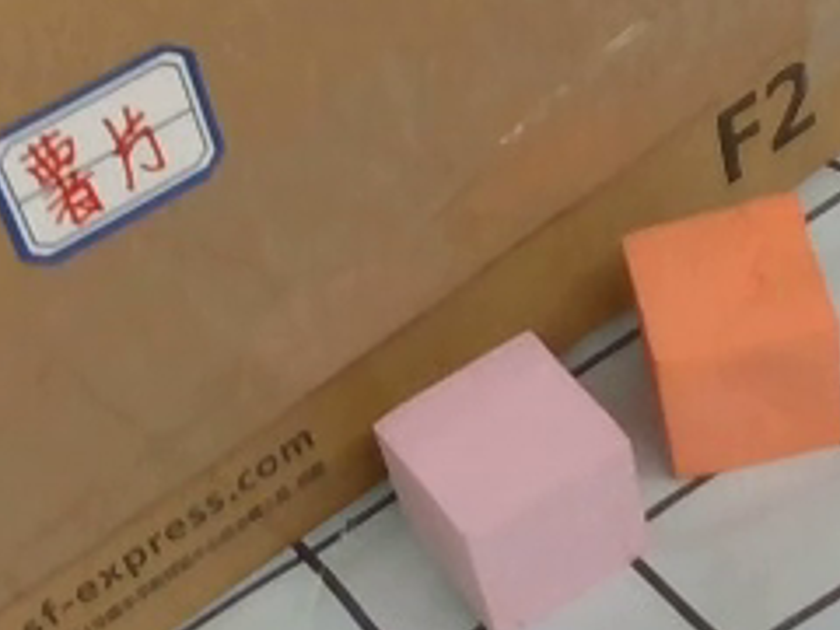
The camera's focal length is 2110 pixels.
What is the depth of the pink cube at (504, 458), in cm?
40.5
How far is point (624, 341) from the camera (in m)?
0.44
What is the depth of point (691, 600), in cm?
40.1
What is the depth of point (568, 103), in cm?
39.4
